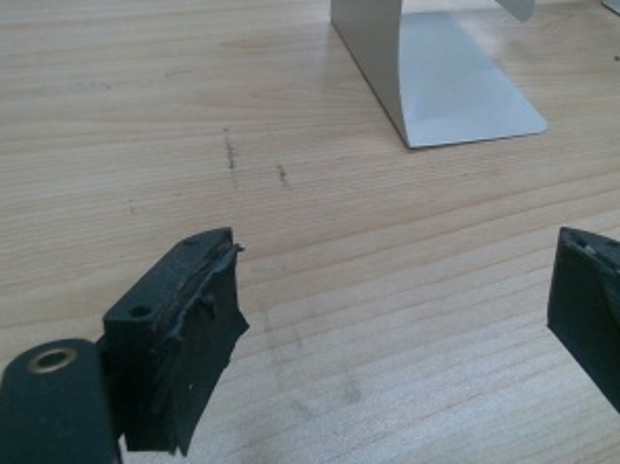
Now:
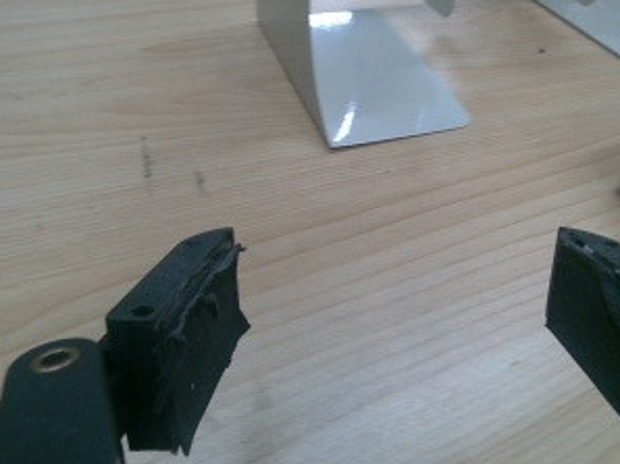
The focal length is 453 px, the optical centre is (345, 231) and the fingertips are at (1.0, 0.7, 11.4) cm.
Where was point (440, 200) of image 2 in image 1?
[519, 205]
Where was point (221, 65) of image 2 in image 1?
[298, 62]
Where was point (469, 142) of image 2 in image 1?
[547, 148]
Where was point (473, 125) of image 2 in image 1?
[550, 132]
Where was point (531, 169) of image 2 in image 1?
[612, 178]
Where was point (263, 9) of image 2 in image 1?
[335, 9]
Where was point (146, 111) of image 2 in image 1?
[228, 104]
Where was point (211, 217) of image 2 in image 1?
[294, 210]
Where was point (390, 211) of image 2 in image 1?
[470, 213]
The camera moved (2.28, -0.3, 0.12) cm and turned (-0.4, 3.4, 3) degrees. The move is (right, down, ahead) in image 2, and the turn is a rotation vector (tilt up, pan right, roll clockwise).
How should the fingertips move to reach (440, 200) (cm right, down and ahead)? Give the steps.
Match in image 1: (519, 205)
Lens distortion: small
Corrected for the turn = (519, 205) rotated by (0.4, -3.4, -3) degrees = (487, 194)
Parallax in x = 487 - 440 = 47 px
Pixels from centre = 487 - 345 = 142 px
Depth = (focal length * move right - pixels from centre * move ahead) / parallax = (453 * 2.28 - 142 * 0.12) / 47 = (1032.84 - 17.04) / 47 = 1015.8 / 47 = 21.6 cm
Right of the camera = (x - centre x) * depth / focal length = (440 - 345) * 21.6 / 453 = 4.5 cm
Down from the camera = (y - centre y) * depth / focal length = (200 - 231) * 21.6 / 453 = -1.5 cm
Offset = (right, down, depth) - fingertips = (4.5, -1.5, 21.6) - (1.0, 0.7, 11.4) = (3.5, -2.2, 10.2) cm
Would closing now pinch that exact spot? no
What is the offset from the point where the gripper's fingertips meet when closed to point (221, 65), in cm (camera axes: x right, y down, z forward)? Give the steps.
Match in image 1: (298, 62)
Lens distortion: small
Corrected for the turn = (298, 62) rotated by (0.4, -3.4, -3) degrees = (261, 60)
Parallax in x = 261 - 221 = 40 px
Pixels from centre = 261 - 345 = -84 px
Depth = (focal length * move right - pixels from centre * move ahead) / parallax = (453 * 2.28 - (-84) * 0.12) / 40 = (1032.84 - (-10.08)) / 40 = 1042.92 / 40 = 26.1 cm
Right of the camera = (x - centre x) * depth / focal length = (221 - 345) * 26.1 / 453 = -7.1 cm
Down from the camera = (y - centre y) * depth / focal length = (65 - 231) * 26.1 / 453 = -9.6 cm
Offset = (right, down, depth) - fingertips = (-7.1, -9.6, 26.1) - (1.0, 0.7, 11.4) = (-8.1, -10.3, 14.7) cm
Would closing now pinch that exact spot? no
